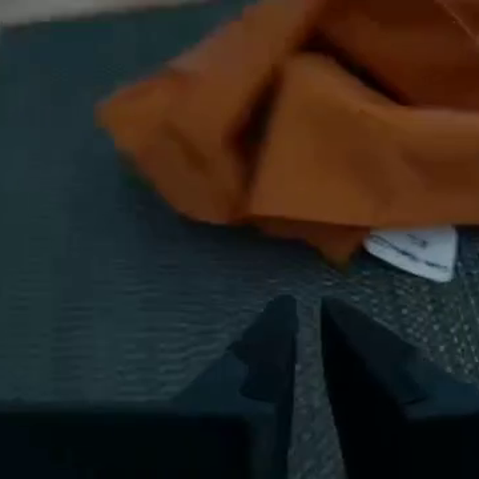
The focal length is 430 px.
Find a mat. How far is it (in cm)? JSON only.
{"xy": [79, 268], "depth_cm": 23.0}
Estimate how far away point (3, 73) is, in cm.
30.9
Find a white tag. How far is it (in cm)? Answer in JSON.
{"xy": [413, 249], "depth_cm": 22.7}
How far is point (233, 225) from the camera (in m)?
0.237
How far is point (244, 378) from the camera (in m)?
0.065
